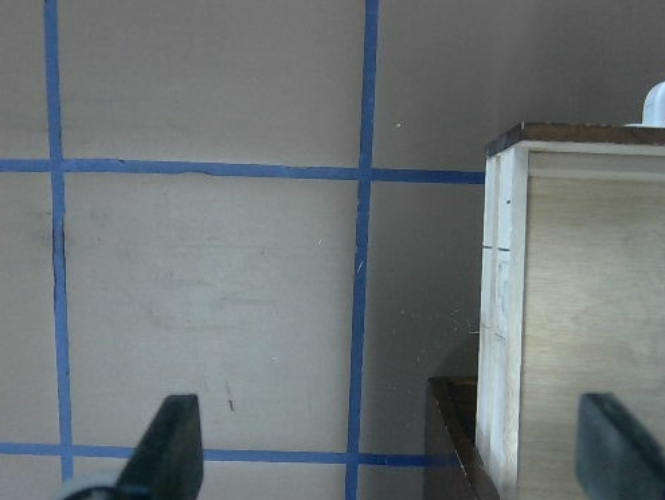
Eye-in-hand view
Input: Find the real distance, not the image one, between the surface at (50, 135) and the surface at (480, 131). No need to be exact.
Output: 33 centimeters.
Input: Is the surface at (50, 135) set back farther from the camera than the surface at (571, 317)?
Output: Yes.
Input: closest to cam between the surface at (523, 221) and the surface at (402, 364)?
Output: The surface at (523, 221).
